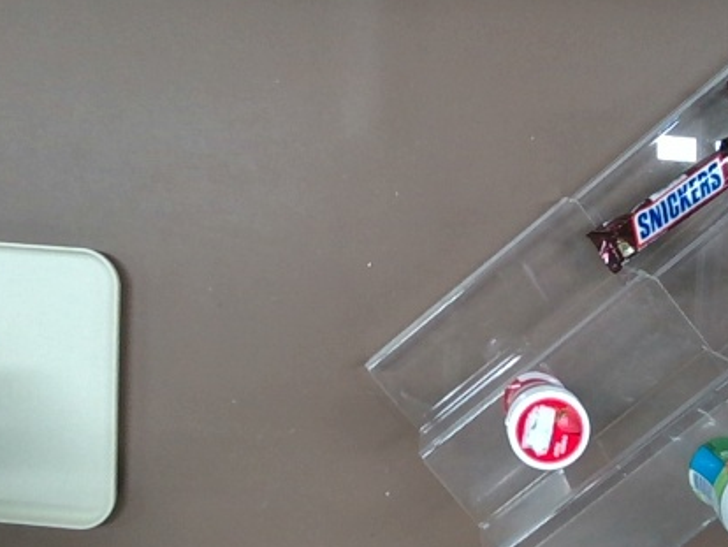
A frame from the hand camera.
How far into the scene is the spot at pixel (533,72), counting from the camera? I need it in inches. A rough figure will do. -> around 23 in
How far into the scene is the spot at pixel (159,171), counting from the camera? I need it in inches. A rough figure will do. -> around 25 in
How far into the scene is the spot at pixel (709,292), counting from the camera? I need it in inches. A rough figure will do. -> around 22 in
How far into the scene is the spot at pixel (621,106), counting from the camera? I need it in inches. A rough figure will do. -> around 23 in
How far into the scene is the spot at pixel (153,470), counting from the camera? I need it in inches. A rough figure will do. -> around 26 in
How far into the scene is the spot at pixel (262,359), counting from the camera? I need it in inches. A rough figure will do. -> around 25 in
